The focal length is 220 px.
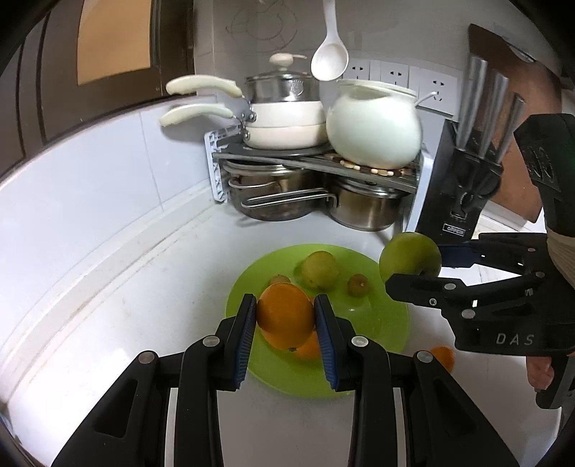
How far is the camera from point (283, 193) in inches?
14.39

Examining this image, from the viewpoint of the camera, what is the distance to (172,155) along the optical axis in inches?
14.20

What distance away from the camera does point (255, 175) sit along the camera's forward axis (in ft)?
1.16

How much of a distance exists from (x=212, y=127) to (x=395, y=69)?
0.42 meters

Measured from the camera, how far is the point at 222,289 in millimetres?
297

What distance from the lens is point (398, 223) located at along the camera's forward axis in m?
0.42

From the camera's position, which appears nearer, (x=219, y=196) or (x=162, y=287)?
(x=162, y=287)

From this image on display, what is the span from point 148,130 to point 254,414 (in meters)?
0.44

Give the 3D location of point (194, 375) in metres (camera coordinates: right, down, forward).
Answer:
(-0.029, 0.042, 0.058)

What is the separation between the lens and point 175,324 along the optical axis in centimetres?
24.7

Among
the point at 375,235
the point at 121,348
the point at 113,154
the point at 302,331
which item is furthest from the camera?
the point at 375,235

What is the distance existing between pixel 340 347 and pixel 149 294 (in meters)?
0.31

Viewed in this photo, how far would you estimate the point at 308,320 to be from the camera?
4.35 inches

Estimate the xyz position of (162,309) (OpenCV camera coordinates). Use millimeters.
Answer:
(-170, 91, 265)

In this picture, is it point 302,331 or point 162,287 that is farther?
point 162,287

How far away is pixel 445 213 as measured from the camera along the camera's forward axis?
0.28m

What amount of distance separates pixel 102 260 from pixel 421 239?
1.402ft

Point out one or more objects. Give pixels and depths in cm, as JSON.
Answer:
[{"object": "lime green plate", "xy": [380, 323], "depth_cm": 23.5}, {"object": "pot rack", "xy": [316, 158], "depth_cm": 34.3}, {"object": "yellow-green fruit", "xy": [319, 269], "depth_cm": 26.3}, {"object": "white pot", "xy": [373, 128], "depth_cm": 24.7}, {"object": "black knife block", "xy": [456, 179], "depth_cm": 23.3}]
